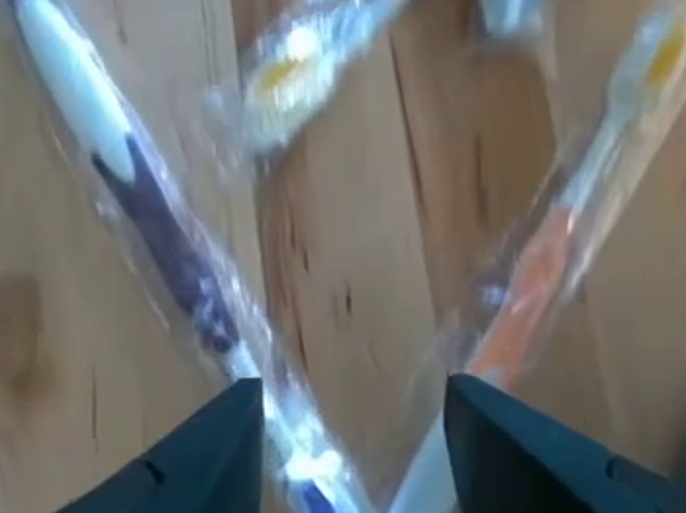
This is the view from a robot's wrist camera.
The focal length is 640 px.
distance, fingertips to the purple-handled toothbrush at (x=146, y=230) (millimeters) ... 81
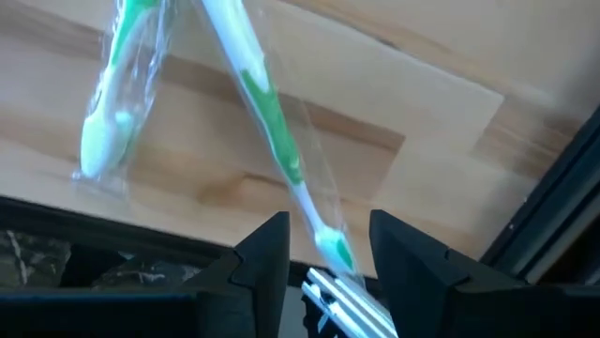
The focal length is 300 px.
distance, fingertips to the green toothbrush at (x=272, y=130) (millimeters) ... 50
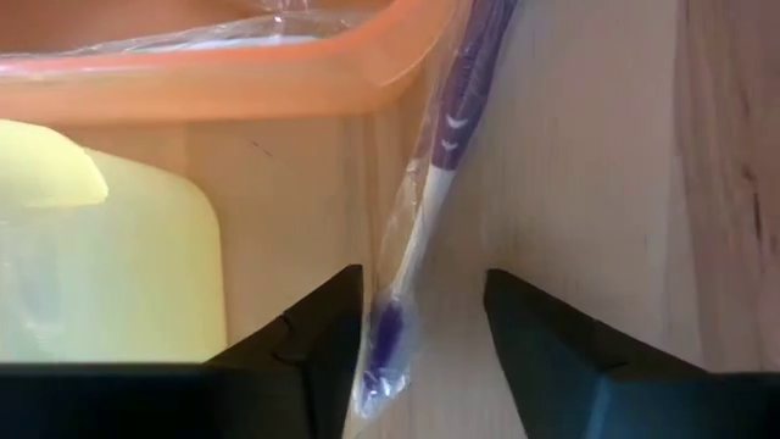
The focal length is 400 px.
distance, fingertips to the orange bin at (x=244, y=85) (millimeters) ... 72
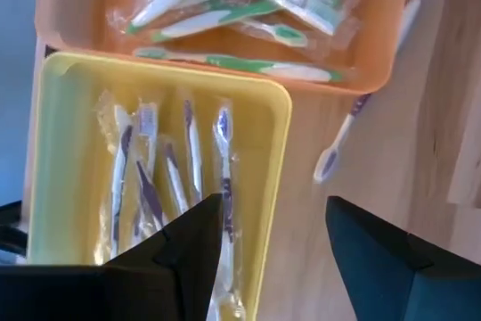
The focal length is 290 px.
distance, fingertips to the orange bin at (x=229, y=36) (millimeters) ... 195
